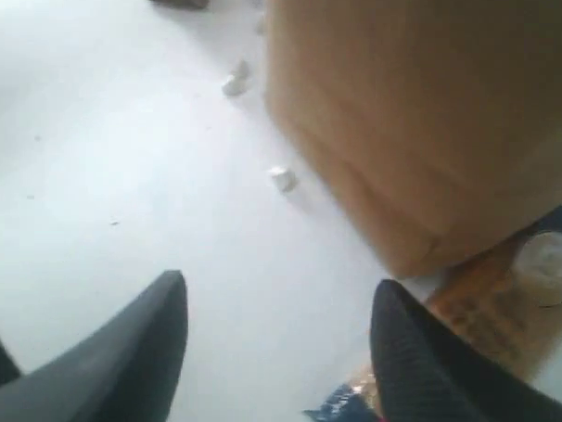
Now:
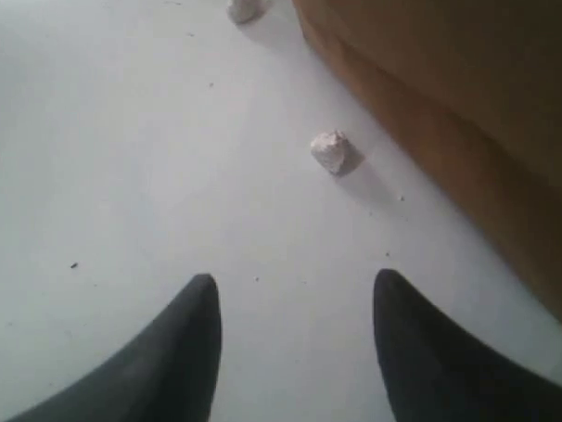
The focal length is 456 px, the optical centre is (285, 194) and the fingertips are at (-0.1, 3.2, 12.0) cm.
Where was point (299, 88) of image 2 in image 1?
[263, 139]
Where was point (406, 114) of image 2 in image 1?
[323, 159]
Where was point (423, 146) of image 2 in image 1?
[331, 177]
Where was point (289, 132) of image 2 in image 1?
[257, 164]
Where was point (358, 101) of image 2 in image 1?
[298, 151]
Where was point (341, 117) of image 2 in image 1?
[287, 159]
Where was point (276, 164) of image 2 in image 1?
[249, 182]
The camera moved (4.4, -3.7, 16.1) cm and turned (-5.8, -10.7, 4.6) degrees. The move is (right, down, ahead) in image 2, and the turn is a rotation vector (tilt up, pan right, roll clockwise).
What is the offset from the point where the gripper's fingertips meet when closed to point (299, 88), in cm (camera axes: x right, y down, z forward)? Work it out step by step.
In image 1: (263, 139)
Lens distortion: small
With the camera's turn undone = (263, 139) rotated by (5.8, 10.7, -4.6) degrees = (343, 89)
Shift in x = 343 − 299 = 44 px
Pixels from centre = 343 − 285 = 58 px
Depth = (focal length × move right − pixels from centre × move ahead) ÷ shift = (456 × 4.4 − 58 × 16.1) ÷ 44 = (2006.4 − 933.8) ÷ 44 = 1072.6 ÷ 44 = 24.4 cm
Right of the camera = (x − centre x) × depth ÷ focal length = (299 − 285) × 24.4 ÷ 456 = 0.7 cm
Down from the camera = (y − centre y) × depth ÷ focal length = (88 − 194) × 24.4 ÷ 456 = -5.7 cm
Offset = (right, down, depth) − fingertips = (0.7, -5.7, 24.4) − (-0.1, 3.2, 12.0) = (0.8, -8.9, 12.4) cm
Between the fingers? no
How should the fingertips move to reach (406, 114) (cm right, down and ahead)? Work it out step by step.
In image 1: (323, 159)
Lens distortion: small, but there's too little parallax to triangulate reliably
Depth ≈ 22.2 cm
Right of the camera = (x − centre x) × depth ÷ focal length = (406 − 285) × 22.2 ÷ 456 = 5.9 cm
Down from the camera = (y − centre y) × depth ÷ focal length = (114 − 194) × 22.2 ÷ 456 = -3.9 cm
Offset = (right, down, depth) − fingertips = (5.9, -3.9, 22.2) − (-0.1, 3.2, 12.0) = (6.0, -7.1, 10.2) cm
Between the fingers? no
